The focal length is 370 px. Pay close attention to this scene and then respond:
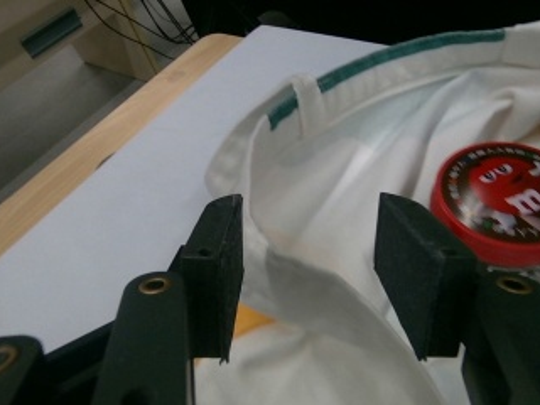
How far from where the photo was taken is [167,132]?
0.368 metres

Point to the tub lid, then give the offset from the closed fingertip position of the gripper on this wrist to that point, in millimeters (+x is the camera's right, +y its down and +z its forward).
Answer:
(510, 196), offset (99, -10, 52)

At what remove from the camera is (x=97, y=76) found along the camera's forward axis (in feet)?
5.577

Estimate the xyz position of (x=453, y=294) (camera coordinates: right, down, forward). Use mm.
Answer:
(36, 18, 71)

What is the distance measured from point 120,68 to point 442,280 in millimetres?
1842

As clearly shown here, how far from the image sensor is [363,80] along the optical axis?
0.238 m

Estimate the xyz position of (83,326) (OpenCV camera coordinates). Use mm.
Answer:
(-131, 87, 256)

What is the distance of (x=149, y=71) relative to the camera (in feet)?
5.050

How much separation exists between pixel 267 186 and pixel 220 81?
21.7 cm

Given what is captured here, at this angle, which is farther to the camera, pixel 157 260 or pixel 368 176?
pixel 157 260

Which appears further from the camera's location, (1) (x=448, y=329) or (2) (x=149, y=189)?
(2) (x=149, y=189)

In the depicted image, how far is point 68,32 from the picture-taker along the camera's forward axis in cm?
123.6

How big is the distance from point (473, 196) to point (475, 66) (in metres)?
0.126

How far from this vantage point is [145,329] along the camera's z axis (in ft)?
0.184

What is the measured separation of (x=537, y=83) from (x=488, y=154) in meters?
0.100

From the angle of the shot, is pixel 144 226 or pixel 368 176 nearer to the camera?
pixel 368 176

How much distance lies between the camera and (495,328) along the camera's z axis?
2.28 inches

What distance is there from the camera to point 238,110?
1.199 feet
